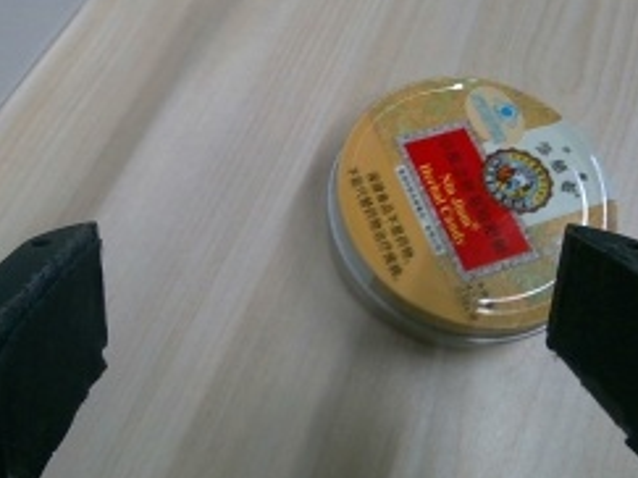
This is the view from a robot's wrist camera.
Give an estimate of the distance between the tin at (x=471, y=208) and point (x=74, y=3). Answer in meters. 0.145 m
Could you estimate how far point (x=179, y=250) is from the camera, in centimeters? 15.4 cm
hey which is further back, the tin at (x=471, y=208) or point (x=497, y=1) Point (x=497, y=1)
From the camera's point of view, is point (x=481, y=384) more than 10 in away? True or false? False
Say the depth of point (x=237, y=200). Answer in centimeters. 16.2 cm
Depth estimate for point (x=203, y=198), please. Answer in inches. 6.3 in
